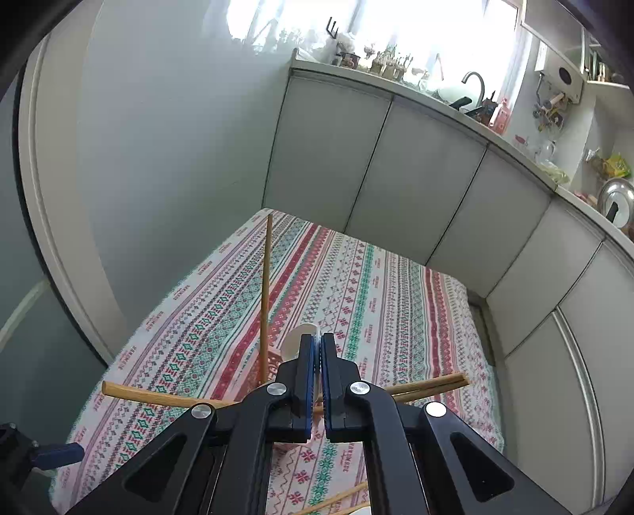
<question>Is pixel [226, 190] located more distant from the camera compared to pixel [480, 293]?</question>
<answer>no</answer>
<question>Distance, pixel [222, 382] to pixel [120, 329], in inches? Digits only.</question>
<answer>8.7</answer>
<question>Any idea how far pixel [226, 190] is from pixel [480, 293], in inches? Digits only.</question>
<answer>49.1</answer>
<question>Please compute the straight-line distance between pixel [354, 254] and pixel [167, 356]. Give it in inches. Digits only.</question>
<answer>17.4</answer>
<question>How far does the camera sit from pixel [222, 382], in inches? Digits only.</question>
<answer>10.7</answer>
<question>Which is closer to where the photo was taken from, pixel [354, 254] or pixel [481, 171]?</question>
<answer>pixel [354, 254]</answer>
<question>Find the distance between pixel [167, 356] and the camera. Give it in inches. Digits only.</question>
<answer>10.6</answer>
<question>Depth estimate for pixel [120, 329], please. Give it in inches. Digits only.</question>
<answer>12.1</answer>
